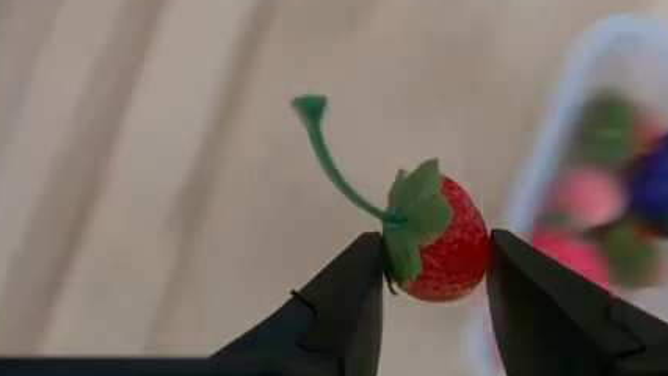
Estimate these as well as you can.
the red toy strawberry near (444, 242) distance from lens: 3.6 inches
3D dist the spot at pixel (598, 162) to the red toy strawberry near (444, 242): 6.5 inches
the spot at pixel (504, 276) distance to camera: 3.5 inches
the spot at pixel (364, 245) depth (from camera): 3.9 inches
3D distance between the spot at pixel (317, 25) and the spot at pixel (380, 289): 7.4 inches
depth reading for the spot at pixel (317, 25): 9.8 inches
